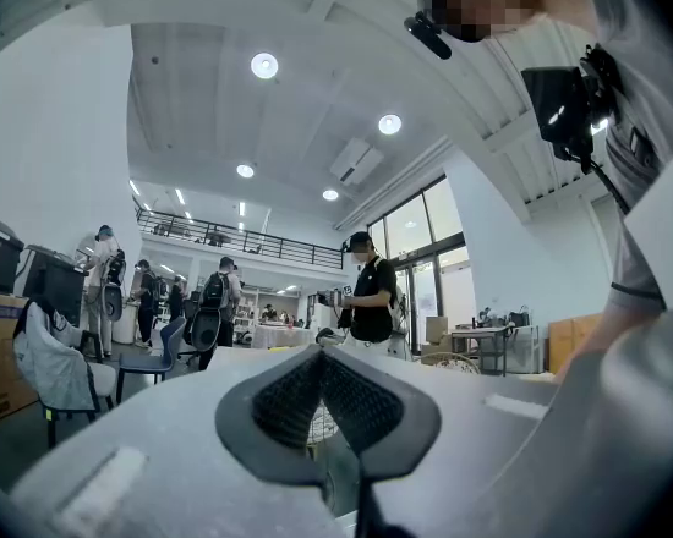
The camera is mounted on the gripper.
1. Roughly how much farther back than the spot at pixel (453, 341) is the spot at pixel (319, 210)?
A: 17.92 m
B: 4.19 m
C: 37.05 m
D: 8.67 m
B
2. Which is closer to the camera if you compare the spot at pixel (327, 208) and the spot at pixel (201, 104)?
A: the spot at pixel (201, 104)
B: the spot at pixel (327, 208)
A
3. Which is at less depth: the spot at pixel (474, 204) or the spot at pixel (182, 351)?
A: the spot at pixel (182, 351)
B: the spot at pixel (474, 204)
A
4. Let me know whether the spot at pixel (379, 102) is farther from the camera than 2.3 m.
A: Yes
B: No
A
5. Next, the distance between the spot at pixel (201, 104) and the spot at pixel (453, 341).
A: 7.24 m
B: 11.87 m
A
